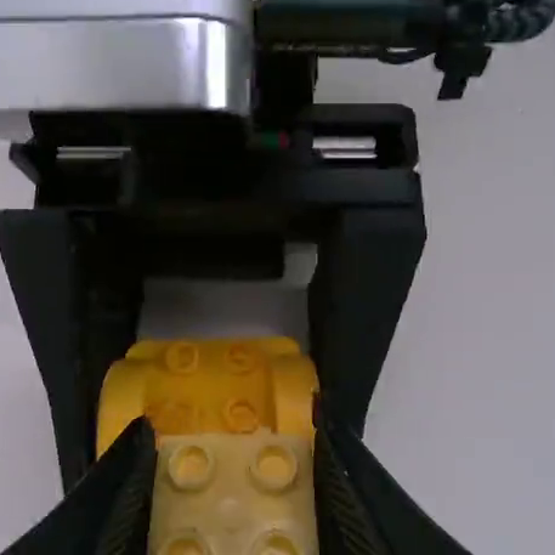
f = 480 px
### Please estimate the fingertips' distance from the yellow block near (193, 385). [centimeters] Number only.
2.7

